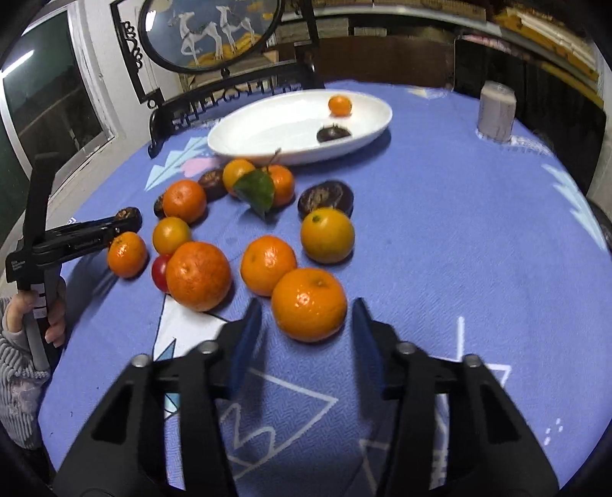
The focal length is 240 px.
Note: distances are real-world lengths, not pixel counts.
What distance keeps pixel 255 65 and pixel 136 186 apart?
1053 mm

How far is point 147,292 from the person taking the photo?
168 millimetres

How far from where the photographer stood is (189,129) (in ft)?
1.442

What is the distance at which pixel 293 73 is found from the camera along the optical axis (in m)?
0.400

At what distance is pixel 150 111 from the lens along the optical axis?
101.9 centimetres

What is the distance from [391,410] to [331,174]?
8.33 inches

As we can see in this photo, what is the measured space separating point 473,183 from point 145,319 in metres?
0.335

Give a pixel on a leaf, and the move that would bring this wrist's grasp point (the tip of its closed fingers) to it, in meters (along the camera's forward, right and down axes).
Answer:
(255,191), offset (0.047, -0.040, -0.076)

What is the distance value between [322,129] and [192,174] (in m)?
0.184

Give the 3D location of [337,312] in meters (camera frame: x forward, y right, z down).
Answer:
(0.113, 0.016, 0.035)

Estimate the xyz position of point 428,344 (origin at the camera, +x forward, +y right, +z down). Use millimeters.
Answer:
(113, 71, 59)

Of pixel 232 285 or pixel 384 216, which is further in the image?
pixel 384 216

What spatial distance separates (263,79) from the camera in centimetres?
39.9

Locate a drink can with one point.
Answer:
(496, 111)

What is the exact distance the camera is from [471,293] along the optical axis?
0.126m

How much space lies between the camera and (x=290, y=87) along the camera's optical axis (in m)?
0.426

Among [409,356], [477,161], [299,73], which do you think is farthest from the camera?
[299,73]

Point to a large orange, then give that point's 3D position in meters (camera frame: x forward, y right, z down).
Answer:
[309, 304], at (0.111, 0.002, 0.030)

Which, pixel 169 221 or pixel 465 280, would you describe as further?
pixel 169 221

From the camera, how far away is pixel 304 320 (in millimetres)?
110
